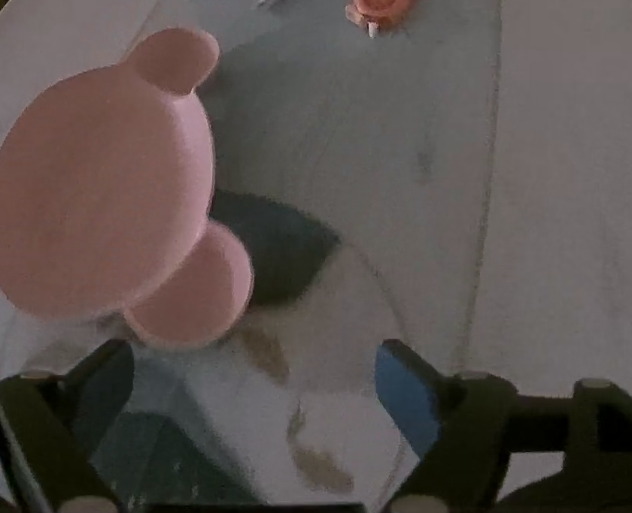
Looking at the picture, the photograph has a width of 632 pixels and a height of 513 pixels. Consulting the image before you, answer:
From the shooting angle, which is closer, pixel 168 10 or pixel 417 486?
pixel 417 486

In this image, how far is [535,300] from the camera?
0.305m

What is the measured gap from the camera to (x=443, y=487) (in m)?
0.065

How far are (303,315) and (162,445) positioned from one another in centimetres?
10.6

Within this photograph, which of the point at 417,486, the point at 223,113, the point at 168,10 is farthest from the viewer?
the point at 168,10

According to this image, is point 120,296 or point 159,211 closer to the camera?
point 120,296

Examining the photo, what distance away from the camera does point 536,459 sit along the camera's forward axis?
252 millimetres

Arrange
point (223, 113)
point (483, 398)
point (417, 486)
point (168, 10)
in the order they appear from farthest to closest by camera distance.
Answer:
point (168, 10) > point (223, 113) > point (483, 398) > point (417, 486)

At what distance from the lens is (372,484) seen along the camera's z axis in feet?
0.882

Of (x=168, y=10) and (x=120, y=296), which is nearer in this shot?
(x=120, y=296)

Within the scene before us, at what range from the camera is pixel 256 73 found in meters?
0.395

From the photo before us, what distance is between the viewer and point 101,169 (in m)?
0.358

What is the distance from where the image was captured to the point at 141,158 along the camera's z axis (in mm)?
359

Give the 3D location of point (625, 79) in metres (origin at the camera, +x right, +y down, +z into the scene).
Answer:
(0.245, -0.132, 0.372)

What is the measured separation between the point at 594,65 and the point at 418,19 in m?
0.145

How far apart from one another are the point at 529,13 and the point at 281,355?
0.337 metres

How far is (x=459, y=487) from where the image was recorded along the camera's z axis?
0.065 metres

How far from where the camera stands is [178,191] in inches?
13.54

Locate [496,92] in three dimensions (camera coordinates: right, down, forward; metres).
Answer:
(0.130, -0.114, 0.373)

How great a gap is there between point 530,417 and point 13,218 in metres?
0.339

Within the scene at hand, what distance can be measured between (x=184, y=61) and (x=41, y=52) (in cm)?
16.6

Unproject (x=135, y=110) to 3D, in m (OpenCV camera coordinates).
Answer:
(-0.126, -0.102, 0.368)

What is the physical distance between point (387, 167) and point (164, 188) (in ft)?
0.471
